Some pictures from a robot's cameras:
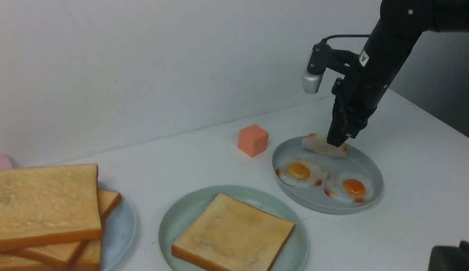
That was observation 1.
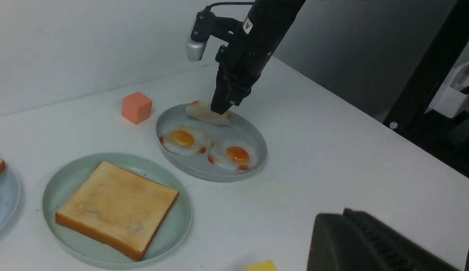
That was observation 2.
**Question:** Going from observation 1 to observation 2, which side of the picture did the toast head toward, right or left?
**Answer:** Left.

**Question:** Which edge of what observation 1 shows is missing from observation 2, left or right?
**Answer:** Left.

